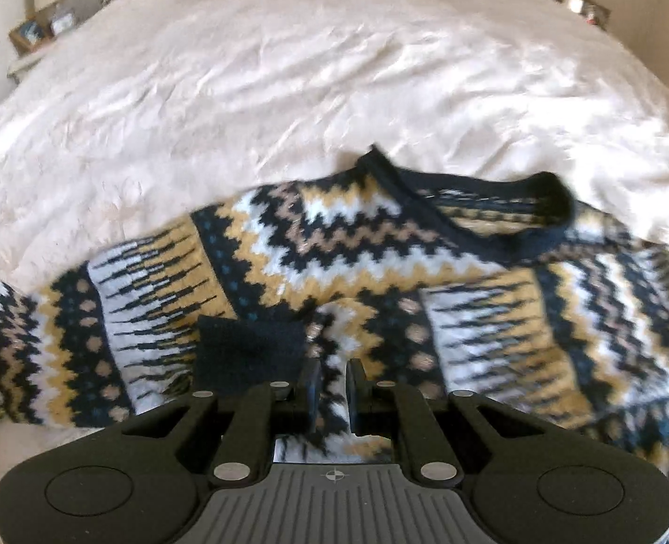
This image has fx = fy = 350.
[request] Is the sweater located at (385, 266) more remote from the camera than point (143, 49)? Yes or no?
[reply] No
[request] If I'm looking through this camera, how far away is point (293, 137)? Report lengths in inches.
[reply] About 11.6 inches
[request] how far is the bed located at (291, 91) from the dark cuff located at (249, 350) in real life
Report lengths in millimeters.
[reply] About 288 millimeters
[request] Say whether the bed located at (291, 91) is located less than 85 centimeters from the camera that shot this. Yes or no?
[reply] Yes
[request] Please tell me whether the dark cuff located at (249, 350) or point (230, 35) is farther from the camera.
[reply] Point (230, 35)
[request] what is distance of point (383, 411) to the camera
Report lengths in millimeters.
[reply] About 91 millimeters
